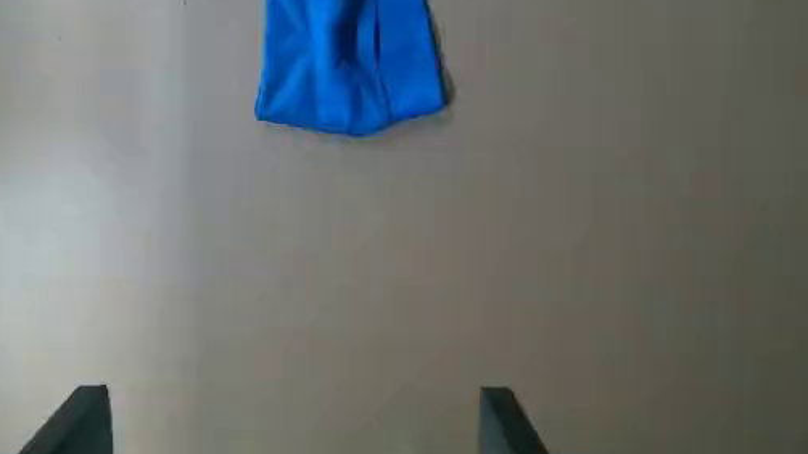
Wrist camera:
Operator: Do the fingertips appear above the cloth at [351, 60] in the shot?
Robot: No.
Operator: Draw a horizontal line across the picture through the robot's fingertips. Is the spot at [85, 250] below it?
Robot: No.
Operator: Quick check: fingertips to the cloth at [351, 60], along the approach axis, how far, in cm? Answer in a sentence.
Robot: Looking down the gripper's axis, the fingertips are behind the cloth at [351, 60] by 39.1 cm.
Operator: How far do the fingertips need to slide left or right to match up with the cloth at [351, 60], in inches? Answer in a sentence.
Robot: Compared with the fingertips, the cloth at [351, 60] sits off to the side by 0.9 in to the right.
